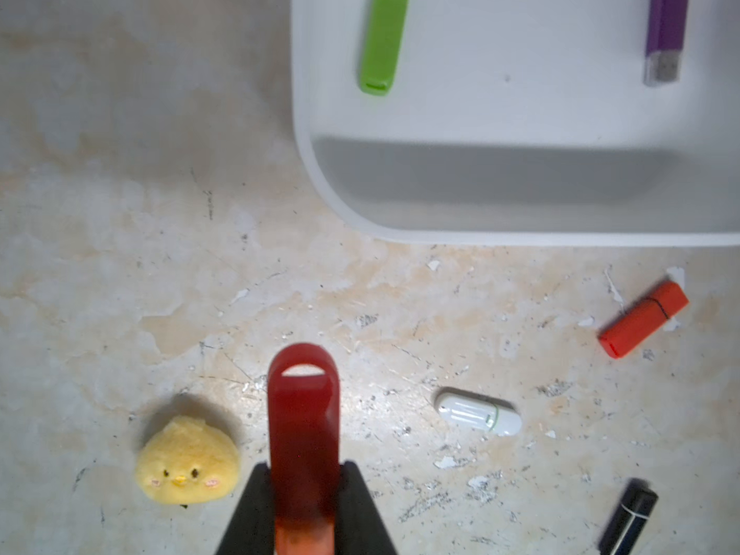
### 10 cm: is the surface at (71, 313) farther than that from the camera?
Yep

### need distance the surface at (148, 72) to the surface at (684, 339)
Roughly is fine.
37 cm

### Estimate the camera's range to the surface at (684, 339). Roughly is fine.
27 cm

### depth of the surface at (148, 72)
Roughly is fine.
18 cm

### If I'm looking through this camera, how far away is the surface at (34, 456)? Roughly is fine.
20 cm

### How far back from the lens is the surface at (584, 393)? Roughly is fine.
26 cm

### Estimate the distance between the camera and the surface at (681, 195). Roughly is fine.
25 cm

